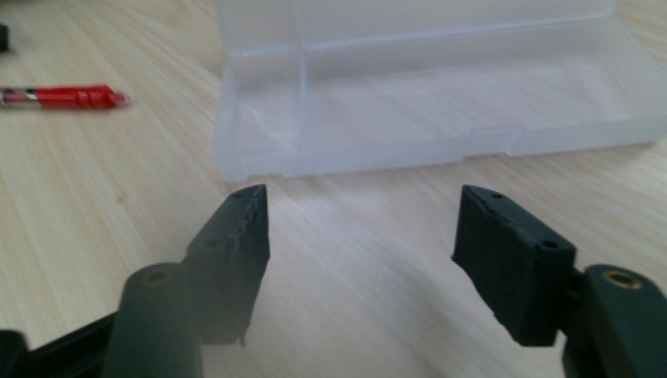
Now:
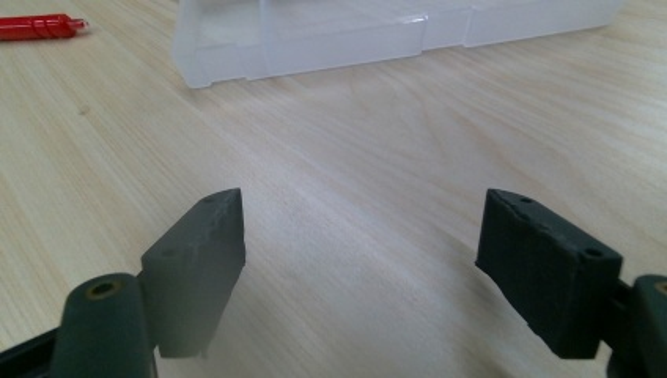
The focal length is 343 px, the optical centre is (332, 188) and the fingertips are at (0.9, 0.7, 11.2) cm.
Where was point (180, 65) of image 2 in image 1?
[218, 162]
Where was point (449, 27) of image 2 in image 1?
[494, 140]
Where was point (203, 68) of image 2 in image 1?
[241, 166]
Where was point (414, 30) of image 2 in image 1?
[457, 143]
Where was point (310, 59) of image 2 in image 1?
[349, 163]
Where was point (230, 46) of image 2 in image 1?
[268, 150]
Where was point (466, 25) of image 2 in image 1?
[513, 139]
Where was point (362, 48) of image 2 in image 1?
[403, 156]
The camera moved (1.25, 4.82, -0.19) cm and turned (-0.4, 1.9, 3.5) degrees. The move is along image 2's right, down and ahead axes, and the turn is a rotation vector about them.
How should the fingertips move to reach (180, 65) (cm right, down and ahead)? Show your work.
In image 1: (218, 162)
Lens distortion: small
Corrected for the turn = (218, 162) rotated by (0.4, -1.9, -3.5) degrees = (204, 167)
Shift in y = 167 - 65 = 102 px
Pixels from centre = 167 - 188 = -21 px
Depth = (focal length * move down - pixels from centre * move ahead) / shift = (343 * 4.82 - (-21) * (-0.19)) / 102 = (1653.26 - 3.99) / 102 = 1649.27 / 102 = 16.2 cm
Right of the camera: about -7.3 cm
Down from the camera: about -5.9 cm
Offset = (right, down, depth) - fingertips = (-7.3, -5.9, 16.2) - (0.9, 0.7, 11.2) = (-8.2, -6.6, 5.0) cm
Would closing now pinch that exact spot? no
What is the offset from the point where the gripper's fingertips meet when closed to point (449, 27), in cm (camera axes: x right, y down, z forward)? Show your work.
In image 1: (494, 140)
Lens distortion: small
Corrected for the turn = (494, 140) rotated by (0.4, -1.9, -3.5) degrees = (477, 129)
Shift in y = 129 - 27 = 102 px
Pixels from centre = 129 - 188 = -59 px
Depth = (focal length * move down - pixels from centre * move ahead) / shift = (343 * 4.82 - (-59) * (-0.19)) / 102 = (1653.26 - 11.21) / 102 = 1642.05 / 102 = 16.1 cm
Right of the camera = (x - centre x) * depth / focal length = (449 - 332) * 16.1 / 343 = 5.5 cm
Down from the camera = (y - centre y) * depth / focal length = (27 - 188) * 16.1 / 343 = -7.6 cm
Offset = (right, down, depth) - fingertips = (5.5, -7.6, 16.1) - (0.9, 0.7, 11.2) = (4.6, -8.3, 4.9) cm
Would closing now pinch that exact spot? no
